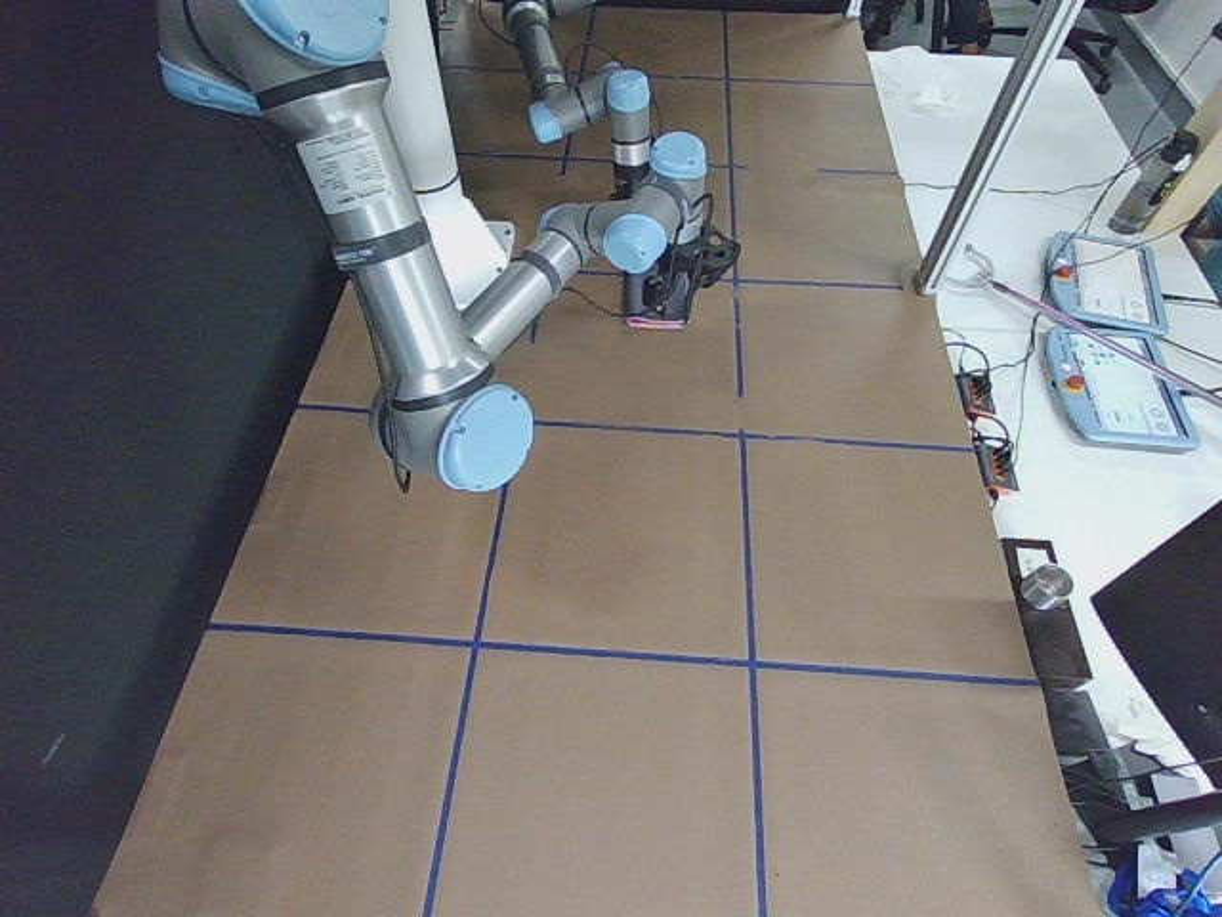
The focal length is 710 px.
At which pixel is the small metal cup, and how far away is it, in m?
(1045, 587), 1.078 m
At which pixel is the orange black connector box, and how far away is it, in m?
(974, 388), 1.378 m
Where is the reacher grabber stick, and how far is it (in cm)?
(986, 277), 159.5 cm
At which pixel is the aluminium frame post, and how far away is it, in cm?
(1043, 29), 102.0 cm
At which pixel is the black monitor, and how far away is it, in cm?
(1161, 616), 89.0 cm
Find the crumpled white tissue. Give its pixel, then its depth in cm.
(930, 102), 203.7 cm
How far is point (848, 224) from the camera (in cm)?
156.8
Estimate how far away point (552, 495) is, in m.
1.16
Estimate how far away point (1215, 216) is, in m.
1.78
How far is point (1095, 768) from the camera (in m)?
1.01
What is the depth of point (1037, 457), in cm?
133.6
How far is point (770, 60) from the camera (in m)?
1.98
